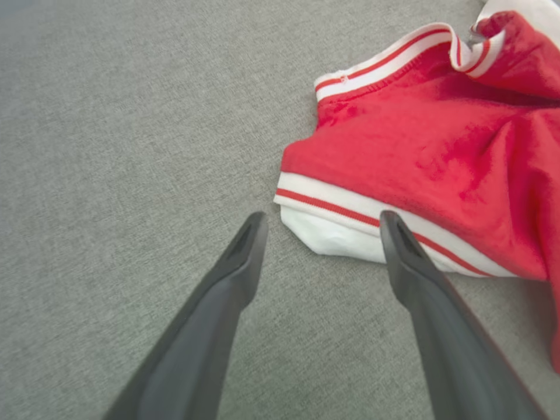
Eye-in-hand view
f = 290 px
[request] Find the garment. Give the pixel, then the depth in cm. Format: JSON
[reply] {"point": [465, 151], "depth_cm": 14}
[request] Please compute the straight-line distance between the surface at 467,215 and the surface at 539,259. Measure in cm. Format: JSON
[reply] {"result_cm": 4}
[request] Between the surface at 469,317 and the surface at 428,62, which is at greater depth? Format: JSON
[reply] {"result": "surface at 428,62"}
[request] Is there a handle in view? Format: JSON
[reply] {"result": false}
